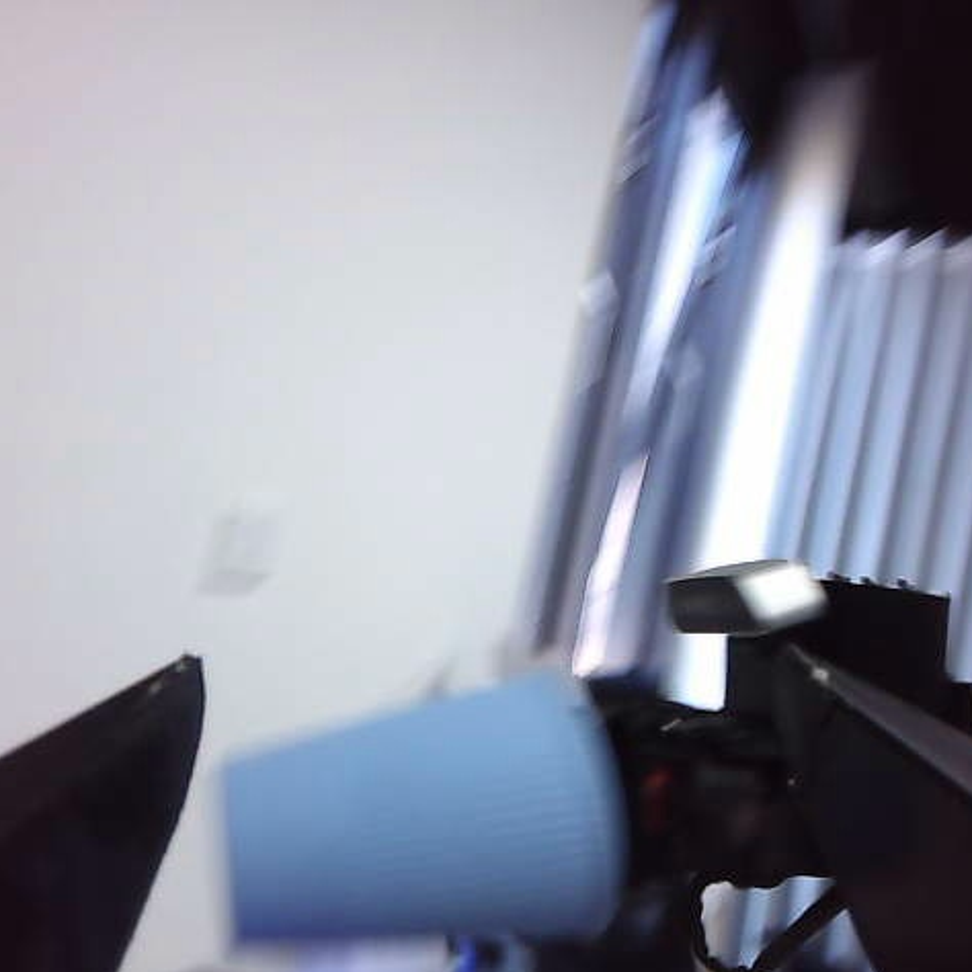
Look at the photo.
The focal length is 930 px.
Query: Distance the end effector must still advance to draw even with the blue ribbed cup at 460,815? (Unit: millimetres)
Result: 120
Query: To get my fingers lined up with the blue ribbed cup at 460,815, which way and how far do I move sideways? (Unit: millimetres)
Result: left by 9
